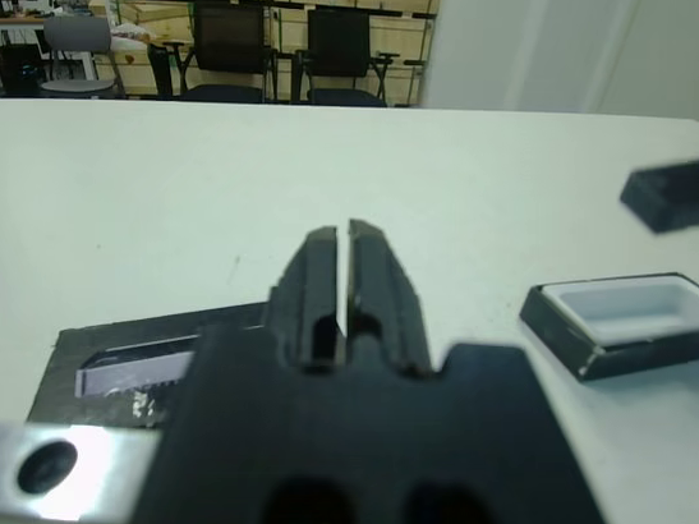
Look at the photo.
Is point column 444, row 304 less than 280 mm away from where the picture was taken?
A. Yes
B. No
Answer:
A. Yes
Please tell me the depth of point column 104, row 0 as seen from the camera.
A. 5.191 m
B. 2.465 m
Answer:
B. 2.465 m
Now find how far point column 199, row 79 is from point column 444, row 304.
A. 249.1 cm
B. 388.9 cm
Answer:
A. 249.1 cm
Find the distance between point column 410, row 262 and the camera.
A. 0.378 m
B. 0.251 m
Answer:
B. 0.251 m
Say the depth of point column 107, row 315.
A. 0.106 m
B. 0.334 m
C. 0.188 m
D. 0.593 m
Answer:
C. 0.188 m
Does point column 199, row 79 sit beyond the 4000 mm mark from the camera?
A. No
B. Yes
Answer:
A. No
